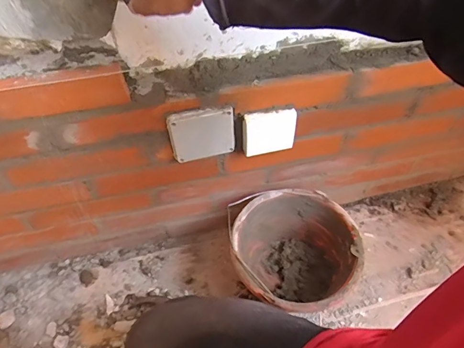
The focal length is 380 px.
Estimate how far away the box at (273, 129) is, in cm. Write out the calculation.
Edges: (242, 132), (295, 132)
Actual span ≈ 9.0 cm
Span in the image = 295 - 242 = 53 px
Depth = focal length * actual span / span in the image = 380 * 9.0 / 53 = 64.5 cm
